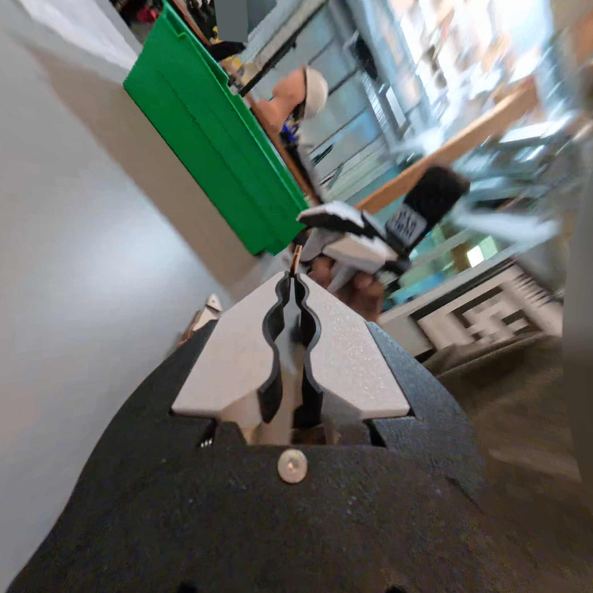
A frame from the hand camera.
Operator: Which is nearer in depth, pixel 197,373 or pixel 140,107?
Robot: pixel 197,373
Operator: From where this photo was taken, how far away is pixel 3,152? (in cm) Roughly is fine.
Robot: about 14 cm
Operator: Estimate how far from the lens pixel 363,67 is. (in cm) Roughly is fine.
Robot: about 255 cm
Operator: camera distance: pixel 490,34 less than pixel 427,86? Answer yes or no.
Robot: yes
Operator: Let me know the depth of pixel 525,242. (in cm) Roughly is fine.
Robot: about 265 cm
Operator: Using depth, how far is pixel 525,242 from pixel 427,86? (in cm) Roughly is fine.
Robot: about 260 cm
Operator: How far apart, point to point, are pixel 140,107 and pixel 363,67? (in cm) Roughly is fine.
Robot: about 320 cm
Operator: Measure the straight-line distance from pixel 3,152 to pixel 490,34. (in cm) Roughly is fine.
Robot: about 326 cm
